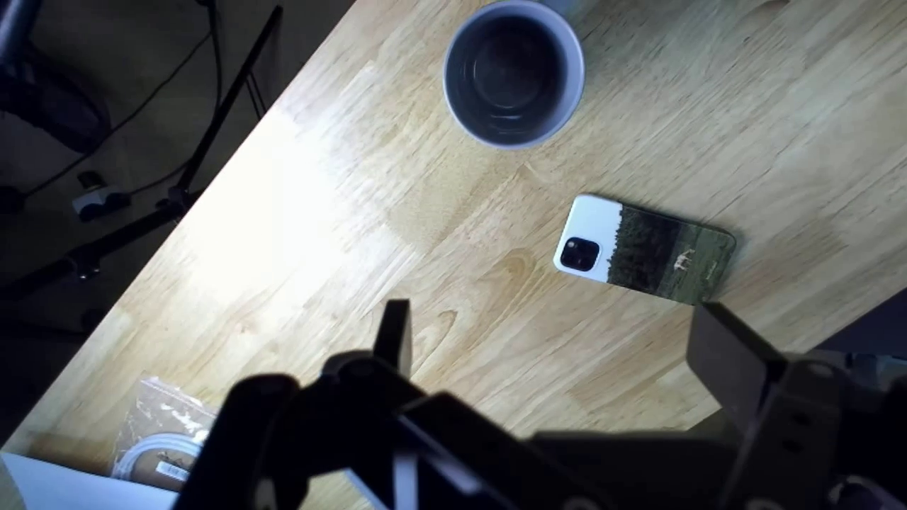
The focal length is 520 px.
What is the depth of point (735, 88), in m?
0.420
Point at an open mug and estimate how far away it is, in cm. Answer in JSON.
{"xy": [514, 77], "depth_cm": 42.2}
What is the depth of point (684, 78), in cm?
42.0
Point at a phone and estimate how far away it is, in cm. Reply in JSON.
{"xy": [645, 249], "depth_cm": 46.6}
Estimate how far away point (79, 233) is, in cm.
129.1
